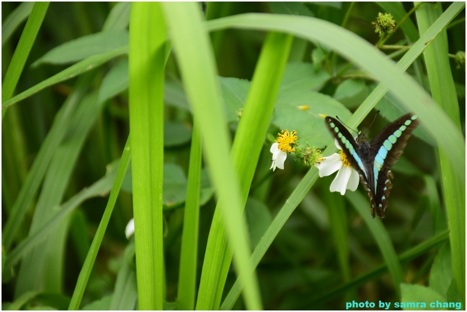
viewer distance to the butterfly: 20 centimetres
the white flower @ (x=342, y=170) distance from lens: 19 centimetres
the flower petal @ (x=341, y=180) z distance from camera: 19 centimetres
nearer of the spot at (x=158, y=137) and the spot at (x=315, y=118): The spot at (x=158, y=137)
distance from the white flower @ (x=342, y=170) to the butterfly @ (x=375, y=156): 2 centimetres
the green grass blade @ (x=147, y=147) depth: 17 centimetres
